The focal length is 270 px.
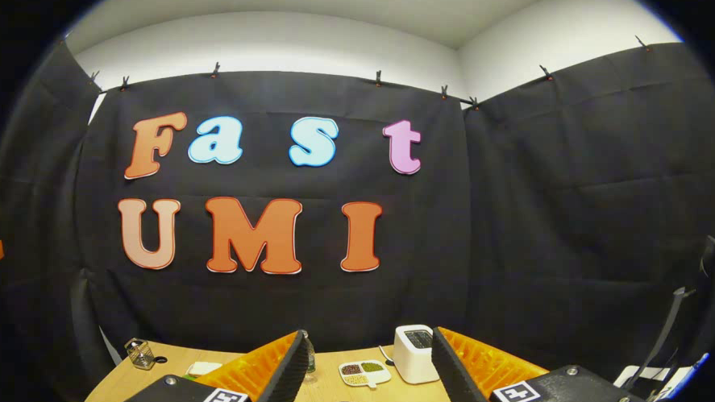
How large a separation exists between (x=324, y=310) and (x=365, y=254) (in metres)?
0.285

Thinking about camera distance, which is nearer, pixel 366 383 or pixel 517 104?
pixel 366 383

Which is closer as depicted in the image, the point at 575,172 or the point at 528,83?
the point at 575,172

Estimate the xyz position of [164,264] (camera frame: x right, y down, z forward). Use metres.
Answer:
(-0.726, 0.250, 0.744)

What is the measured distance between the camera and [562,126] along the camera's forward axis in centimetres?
69.6

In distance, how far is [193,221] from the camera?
0.800 meters

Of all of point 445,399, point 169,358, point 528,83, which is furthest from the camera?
point 528,83

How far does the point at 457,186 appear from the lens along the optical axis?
1104 millimetres

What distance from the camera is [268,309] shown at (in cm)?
82.4

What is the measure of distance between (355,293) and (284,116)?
82.6cm

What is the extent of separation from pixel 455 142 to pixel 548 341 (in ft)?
3.440

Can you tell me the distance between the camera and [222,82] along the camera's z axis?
2.975 ft

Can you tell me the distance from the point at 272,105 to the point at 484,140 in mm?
940

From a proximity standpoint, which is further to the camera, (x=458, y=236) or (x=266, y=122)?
(x=458, y=236)

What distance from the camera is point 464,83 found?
5.636 ft

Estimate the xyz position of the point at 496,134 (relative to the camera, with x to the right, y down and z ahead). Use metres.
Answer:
(0.616, -0.353, 1.016)

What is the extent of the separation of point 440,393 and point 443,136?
114.6 centimetres

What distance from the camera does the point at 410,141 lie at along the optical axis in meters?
1.071

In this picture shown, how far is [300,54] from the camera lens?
4.481ft

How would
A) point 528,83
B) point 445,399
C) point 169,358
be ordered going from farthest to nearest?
point 528,83, point 169,358, point 445,399

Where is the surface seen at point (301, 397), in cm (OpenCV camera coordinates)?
(-15.9, 59.9, 49.9)

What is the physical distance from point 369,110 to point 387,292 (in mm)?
851

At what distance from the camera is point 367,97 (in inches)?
41.85
